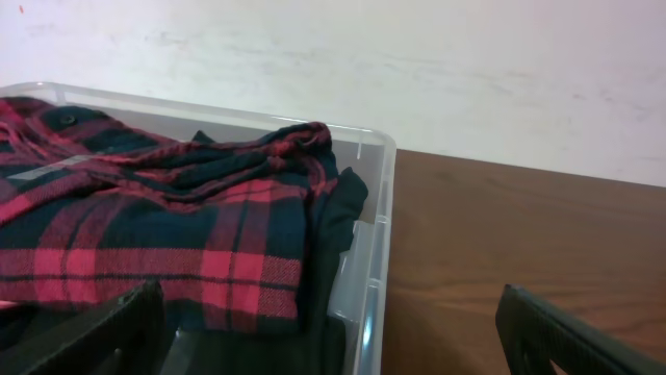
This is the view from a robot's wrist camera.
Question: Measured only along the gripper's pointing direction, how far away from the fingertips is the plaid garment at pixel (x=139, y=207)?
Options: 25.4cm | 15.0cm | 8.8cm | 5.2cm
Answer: 8.8cm

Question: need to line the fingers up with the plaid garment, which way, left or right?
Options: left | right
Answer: left

